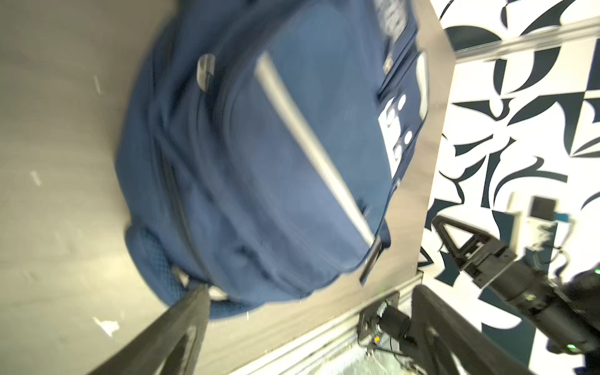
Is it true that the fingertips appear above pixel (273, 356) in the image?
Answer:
yes
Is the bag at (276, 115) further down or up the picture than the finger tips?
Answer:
up
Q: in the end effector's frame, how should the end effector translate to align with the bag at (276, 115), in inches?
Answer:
0.7 in left and 2.4 in up
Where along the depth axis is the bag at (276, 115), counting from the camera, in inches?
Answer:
approximately 5.7 in
